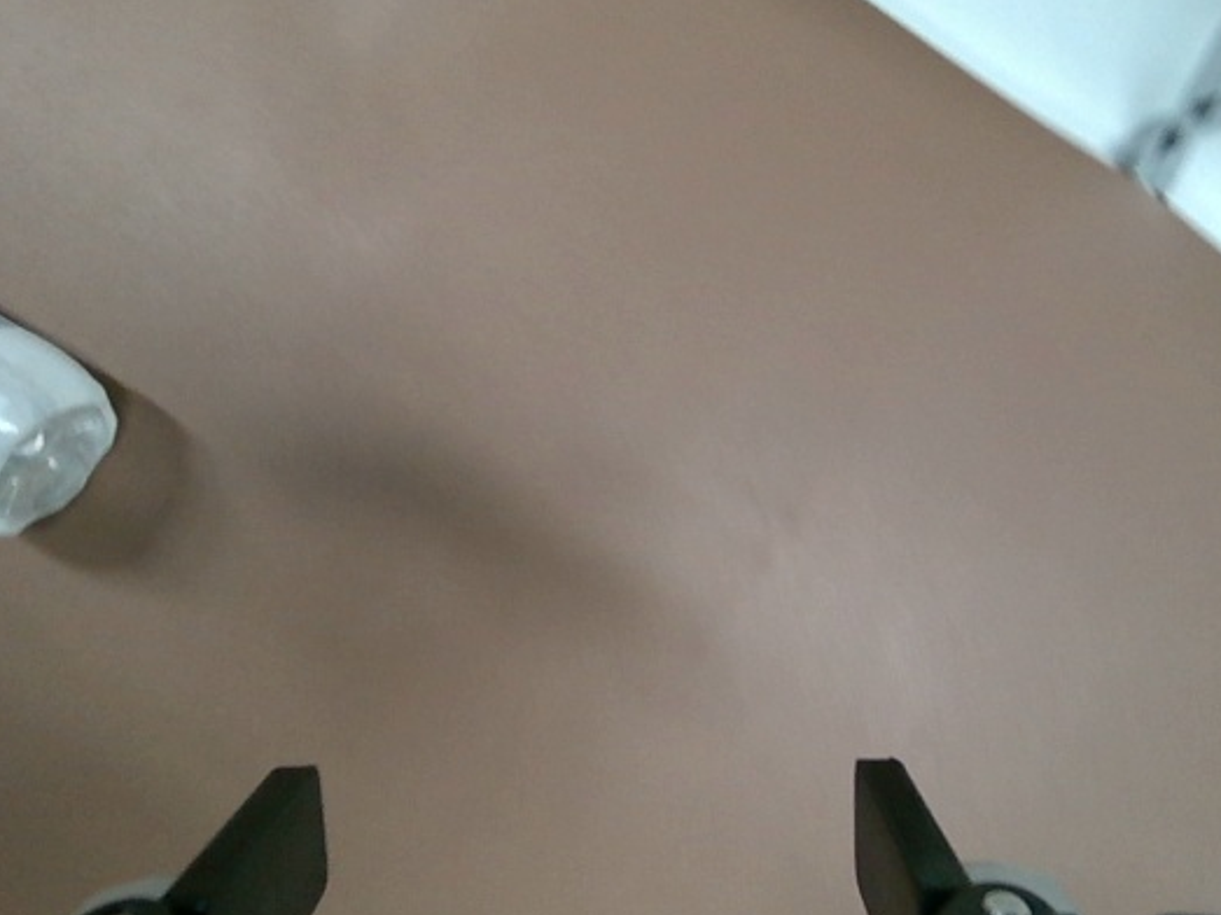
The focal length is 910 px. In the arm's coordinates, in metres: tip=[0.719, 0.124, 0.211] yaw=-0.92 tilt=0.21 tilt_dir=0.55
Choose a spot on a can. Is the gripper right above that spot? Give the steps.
Can: pixel (1, 444)
Going straight down, the gripper lands at: (609, 637)
Gap right in the picture ≈ -0.213 m
Gap up in the picture ≈ 0.078 m
Picture right, in the arm's axes = (cos(yaw), sin(yaw)) = (cos(-0.92), sin(-0.92)) = (0.606, -0.796)
Picture up, in the arm's axes = (-sin(yaw), cos(yaw)) = (0.796, 0.606)
Move = gap right × picture right + gap up × picture up = -0.213 × (0.606, -0.796) + 0.078 × (0.796, 0.606) = (-0.067, 0.217) m
Goal = tip + move = (0.719, 0.124) + (-0.067, 0.217) = (0.652, 0.341) m
Length of the move = √((-0.067)² + 0.217²) = 0.227 m
Lined up (within 0.02 m)? 0.227 ≥ 0.02, so no
